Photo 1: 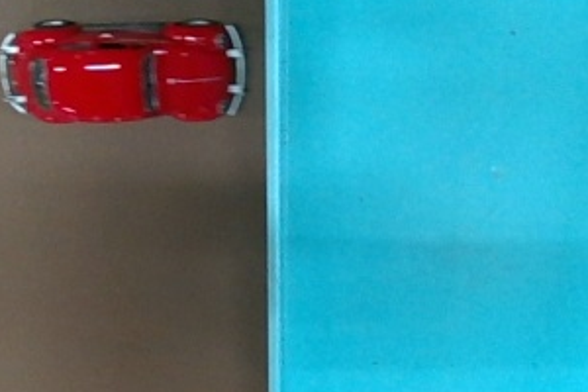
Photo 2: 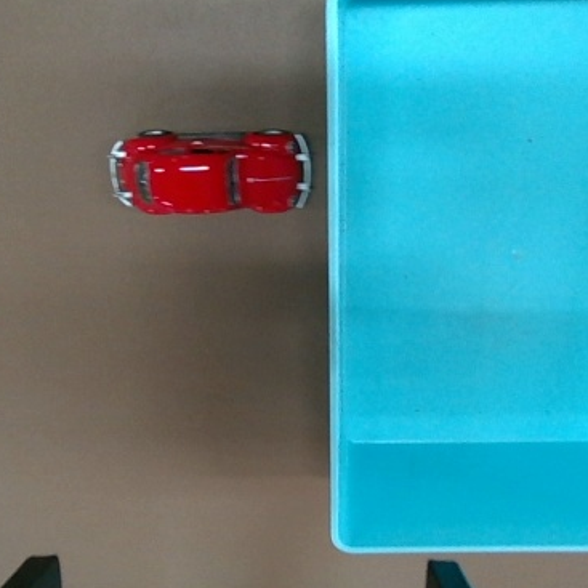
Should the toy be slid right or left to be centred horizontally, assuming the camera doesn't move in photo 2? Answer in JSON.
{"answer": "right"}
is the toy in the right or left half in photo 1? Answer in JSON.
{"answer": "left"}
